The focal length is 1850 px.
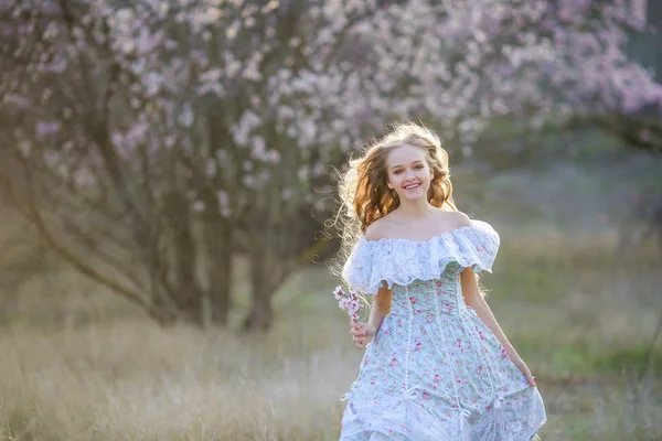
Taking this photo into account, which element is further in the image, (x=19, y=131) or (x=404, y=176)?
(x=19, y=131)

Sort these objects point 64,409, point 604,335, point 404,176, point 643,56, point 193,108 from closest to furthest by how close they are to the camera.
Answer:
point 404,176, point 64,409, point 193,108, point 604,335, point 643,56

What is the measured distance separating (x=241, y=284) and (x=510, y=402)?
77.0 ft

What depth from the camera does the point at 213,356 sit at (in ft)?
41.8

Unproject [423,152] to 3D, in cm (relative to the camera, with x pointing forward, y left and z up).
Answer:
(787, -39, 29)

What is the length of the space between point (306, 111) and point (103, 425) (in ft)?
24.3

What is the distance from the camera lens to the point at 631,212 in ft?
85.3

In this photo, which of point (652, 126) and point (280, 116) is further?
point (652, 126)

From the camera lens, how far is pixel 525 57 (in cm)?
1703

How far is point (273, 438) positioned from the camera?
8.51m

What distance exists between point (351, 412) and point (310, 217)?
13.1 metres

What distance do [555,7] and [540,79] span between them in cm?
124

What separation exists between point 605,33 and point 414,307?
11.0 metres

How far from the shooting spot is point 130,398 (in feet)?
34.4

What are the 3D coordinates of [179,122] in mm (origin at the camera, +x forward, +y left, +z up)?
(15781, 1291, 831)

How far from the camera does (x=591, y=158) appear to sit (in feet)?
147

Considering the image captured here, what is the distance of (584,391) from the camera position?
1348cm

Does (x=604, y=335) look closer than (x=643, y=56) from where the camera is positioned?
Yes

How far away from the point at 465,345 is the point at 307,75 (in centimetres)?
789

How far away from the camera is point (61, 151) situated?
1658 cm

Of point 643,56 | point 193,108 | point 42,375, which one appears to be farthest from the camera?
point 643,56

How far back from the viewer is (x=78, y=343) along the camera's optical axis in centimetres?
1591

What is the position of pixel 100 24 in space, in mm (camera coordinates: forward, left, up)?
(14719, 1826, 1554)
